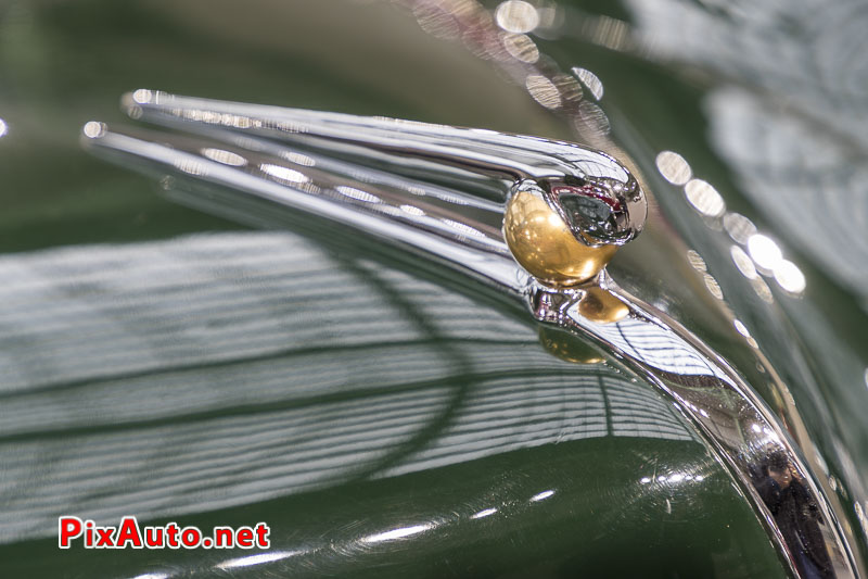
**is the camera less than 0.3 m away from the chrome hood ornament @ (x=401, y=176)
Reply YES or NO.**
NO

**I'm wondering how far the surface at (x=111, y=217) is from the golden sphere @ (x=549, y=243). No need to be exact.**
distance from the golden sphere @ (x=549, y=243) to the surface at (x=111, y=217) is roughly 0.15 m

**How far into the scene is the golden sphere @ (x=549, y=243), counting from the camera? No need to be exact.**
The z-distance from the camera to the golden sphere @ (x=549, y=243) is 0.37 m.

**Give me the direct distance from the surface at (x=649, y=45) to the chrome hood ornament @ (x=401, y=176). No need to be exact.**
The straight-line distance between the surface at (x=649, y=45) and the chrome hood ornament @ (x=401, y=176) is 0.16 m.

